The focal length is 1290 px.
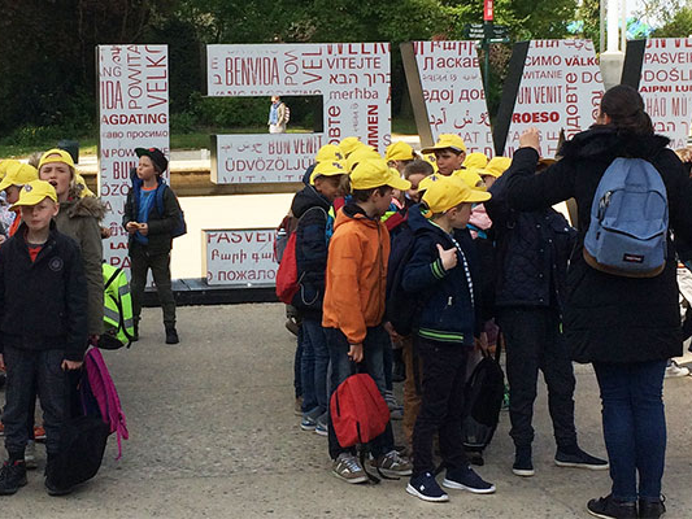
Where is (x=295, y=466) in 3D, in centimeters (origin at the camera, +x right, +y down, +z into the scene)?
(-25, 101, 626)

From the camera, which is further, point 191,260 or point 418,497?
point 191,260

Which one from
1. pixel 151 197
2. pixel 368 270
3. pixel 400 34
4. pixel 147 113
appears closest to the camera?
pixel 368 270

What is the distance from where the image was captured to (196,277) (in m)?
11.9

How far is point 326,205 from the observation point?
21.4 feet

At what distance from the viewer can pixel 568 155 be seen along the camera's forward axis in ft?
17.4

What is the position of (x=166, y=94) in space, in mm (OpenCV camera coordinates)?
(-1510, -1398, 10778)

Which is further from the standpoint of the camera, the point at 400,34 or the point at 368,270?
the point at 400,34

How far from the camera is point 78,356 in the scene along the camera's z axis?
5731 mm

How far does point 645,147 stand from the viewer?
5.19 m

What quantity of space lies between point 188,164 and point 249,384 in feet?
45.1

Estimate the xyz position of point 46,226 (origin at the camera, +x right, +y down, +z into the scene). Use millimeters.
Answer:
(-1342, -149, 5681)

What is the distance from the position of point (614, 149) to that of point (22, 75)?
91.2 feet

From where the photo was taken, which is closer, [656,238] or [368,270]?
[656,238]

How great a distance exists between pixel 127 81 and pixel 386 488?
5674mm

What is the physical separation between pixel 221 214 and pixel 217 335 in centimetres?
758

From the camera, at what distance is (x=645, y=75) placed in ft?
38.4

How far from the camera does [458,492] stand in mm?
5892

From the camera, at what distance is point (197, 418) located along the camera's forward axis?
281 inches

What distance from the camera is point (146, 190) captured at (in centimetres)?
899

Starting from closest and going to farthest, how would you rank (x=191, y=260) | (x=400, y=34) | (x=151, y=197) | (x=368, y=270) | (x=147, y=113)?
(x=368, y=270)
(x=151, y=197)
(x=147, y=113)
(x=191, y=260)
(x=400, y=34)

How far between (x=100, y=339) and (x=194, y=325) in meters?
3.59

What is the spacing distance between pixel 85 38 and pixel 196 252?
61.3 feet
